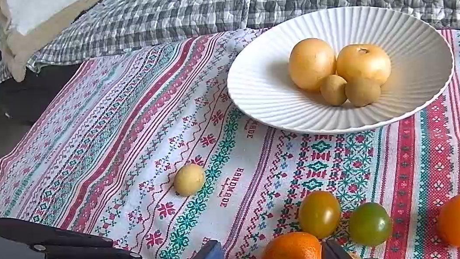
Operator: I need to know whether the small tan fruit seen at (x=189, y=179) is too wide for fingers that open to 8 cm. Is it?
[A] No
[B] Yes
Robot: [A]
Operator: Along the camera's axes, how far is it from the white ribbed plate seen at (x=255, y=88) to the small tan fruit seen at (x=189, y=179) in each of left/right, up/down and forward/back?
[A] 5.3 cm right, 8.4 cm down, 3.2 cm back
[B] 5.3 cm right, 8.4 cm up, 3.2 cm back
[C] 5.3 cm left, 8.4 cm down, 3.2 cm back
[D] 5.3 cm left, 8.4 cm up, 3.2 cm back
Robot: [C]
